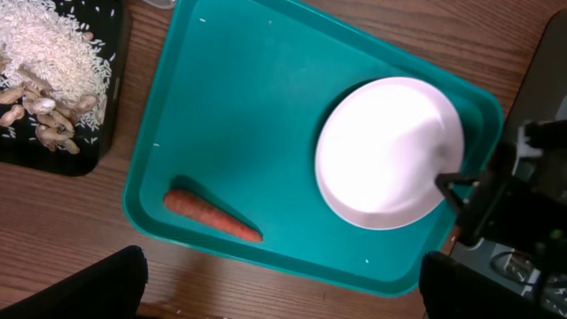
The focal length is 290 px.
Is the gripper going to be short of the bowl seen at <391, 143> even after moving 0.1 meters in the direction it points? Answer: Yes.
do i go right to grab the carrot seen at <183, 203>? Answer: No.
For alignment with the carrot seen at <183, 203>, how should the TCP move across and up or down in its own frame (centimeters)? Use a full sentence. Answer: In the gripper frame, pointing the fingers straight at the carrot seen at <183, 203> calls for a shift of 11.2 centimeters to the left and 11.2 centimeters down.
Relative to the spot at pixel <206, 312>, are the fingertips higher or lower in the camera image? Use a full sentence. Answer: The fingertips are higher in the camera image.
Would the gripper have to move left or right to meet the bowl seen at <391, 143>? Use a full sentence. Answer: Horizontally, the bowl seen at <391, 143> is offset from the gripper to the right.
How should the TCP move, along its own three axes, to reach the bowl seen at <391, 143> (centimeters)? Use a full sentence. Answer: The TCP reaches the bowl seen at <391, 143> after a tool-frame translation of 13.3 centimeters to the right, 6.6 centimeters down and 26.0 centimeters forward.
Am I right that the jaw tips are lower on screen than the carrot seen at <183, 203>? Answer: Yes.
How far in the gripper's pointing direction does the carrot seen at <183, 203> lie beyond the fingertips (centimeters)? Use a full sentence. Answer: Measured along the approach axis, the fingertips are short of the carrot seen at <183, 203> by 19.6 centimeters.
